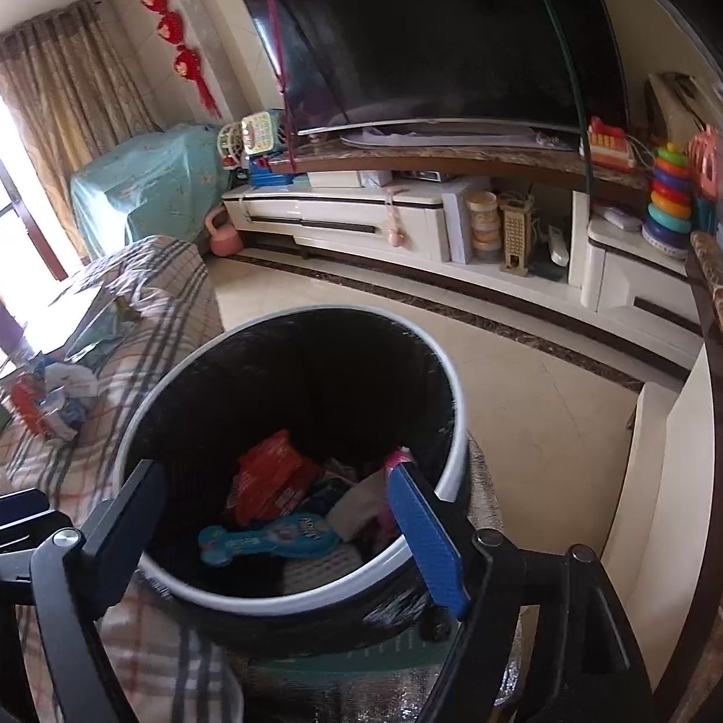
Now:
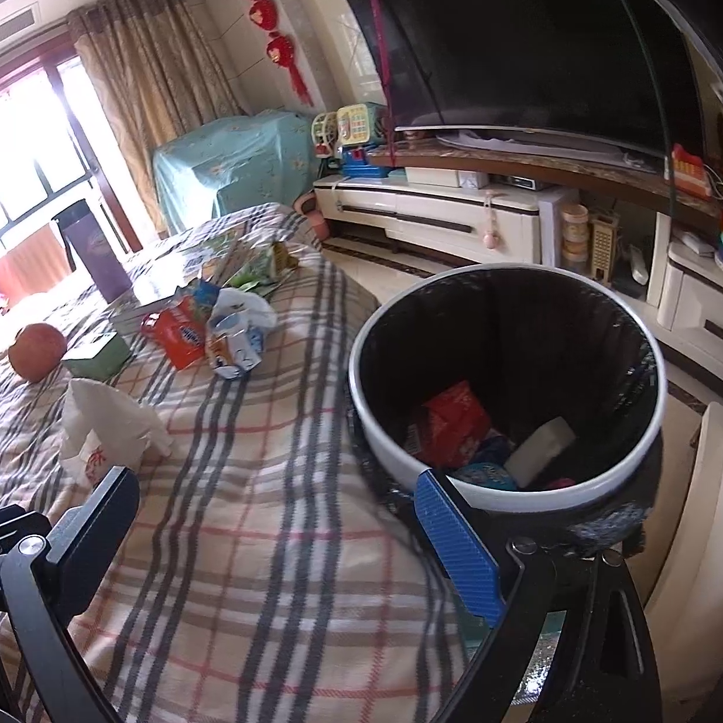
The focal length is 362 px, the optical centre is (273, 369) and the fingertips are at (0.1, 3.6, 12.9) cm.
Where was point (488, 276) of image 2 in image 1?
[291, 322]
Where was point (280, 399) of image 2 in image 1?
[89, 469]
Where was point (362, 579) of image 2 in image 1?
[118, 635]
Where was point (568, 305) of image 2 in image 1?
[383, 345]
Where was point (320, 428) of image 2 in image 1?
[100, 503]
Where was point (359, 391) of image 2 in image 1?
[126, 470]
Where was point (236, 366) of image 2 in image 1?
[60, 438]
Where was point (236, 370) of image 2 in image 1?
[61, 441]
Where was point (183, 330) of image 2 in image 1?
[33, 400]
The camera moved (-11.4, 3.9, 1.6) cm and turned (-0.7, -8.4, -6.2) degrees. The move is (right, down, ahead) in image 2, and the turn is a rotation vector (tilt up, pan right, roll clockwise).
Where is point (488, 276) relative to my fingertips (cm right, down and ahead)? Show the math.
Same point in image 1: (291, 322)
Lens distortion: too large to triangulate
Estimated depth ~ 24.1 cm
Right of the camera ~ 16.9 cm
Down from the camera ~ -7.4 cm
Offset = (right, down, depth) - fingertips = (16.9, -7.4, 24.1) - (0.1, 3.6, 12.9) = (16.8, -11.0, 11.2) cm
Between the fingers? no
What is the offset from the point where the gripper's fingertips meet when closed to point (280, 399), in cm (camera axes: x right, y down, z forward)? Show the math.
Same point in image 1: (89, 469)
Lens distortion: too large to triangulate
Estimated depth ~ 24.4 cm
Right of the camera = (x - centre x) * depth / focal length = (280 - 273) * 24.4 / 362 = 0.5 cm
Down from the camera = (y - centre y) * depth / focal length = (399 - 369) * 24.4 / 362 = 2.0 cm
Offset = (right, down, depth) - fingertips = (0.5, 2.0, 24.4) - (0.1, 3.6, 12.9) = (0.4, -1.6, 11.5) cm
Between the fingers? no
